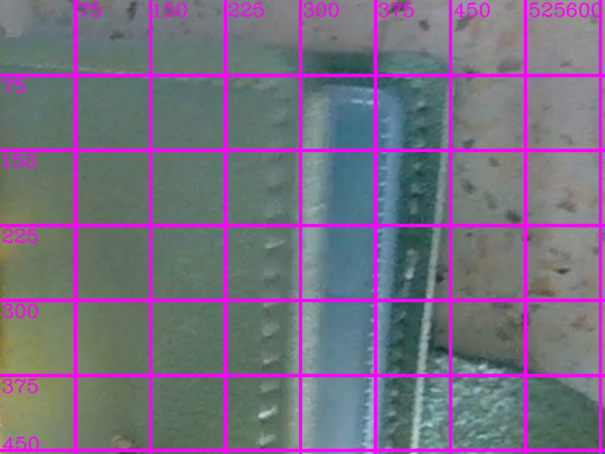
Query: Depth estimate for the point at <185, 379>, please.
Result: 9.9 centimeters.
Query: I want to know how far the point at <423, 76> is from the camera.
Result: 10.4 centimeters.
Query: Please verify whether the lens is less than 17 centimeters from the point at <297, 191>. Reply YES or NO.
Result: YES.
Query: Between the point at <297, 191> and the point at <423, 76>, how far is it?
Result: 2.8 centimeters.
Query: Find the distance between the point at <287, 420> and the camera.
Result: 9.4 centimeters.
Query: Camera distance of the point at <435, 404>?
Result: 11.2 centimeters.
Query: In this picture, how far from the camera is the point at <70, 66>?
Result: 10.3 centimeters.
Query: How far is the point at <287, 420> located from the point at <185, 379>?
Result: 1.5 centimeters.
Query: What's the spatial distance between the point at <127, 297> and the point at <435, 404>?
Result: 4.7 centimeters.
